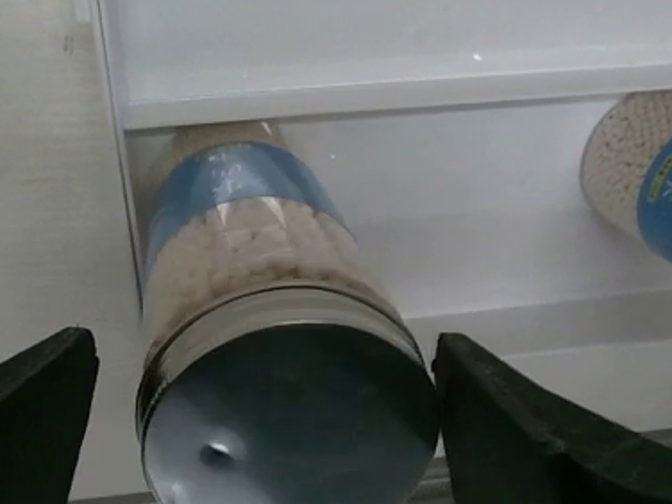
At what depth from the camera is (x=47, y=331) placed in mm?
279

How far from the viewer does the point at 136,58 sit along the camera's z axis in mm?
238

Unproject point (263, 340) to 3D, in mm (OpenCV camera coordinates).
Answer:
(-13, 15, 120)

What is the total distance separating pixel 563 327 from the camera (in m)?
0.319

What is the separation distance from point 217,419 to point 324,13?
168mm

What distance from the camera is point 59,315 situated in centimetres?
27.7

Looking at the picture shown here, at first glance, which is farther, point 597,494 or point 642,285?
point 642,285

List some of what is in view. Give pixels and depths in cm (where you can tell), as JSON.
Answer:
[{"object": "silver cap", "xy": [274, 422], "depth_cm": 12.6}, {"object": "clear-white rectangular divided tray", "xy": [444, 92]}]

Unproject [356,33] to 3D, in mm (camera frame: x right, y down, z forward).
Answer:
(7, -78, 251)

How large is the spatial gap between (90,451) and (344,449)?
0.704 ft

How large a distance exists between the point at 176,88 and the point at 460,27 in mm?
105

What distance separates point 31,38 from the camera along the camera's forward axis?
0.769ft

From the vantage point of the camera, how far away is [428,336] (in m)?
0.303

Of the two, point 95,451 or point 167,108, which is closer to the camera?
point 167,108

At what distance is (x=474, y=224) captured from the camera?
11.57 inches

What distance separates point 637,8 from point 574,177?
67 millimetres

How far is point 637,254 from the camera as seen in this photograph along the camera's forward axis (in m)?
0.316

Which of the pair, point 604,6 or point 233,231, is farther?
point 604,6
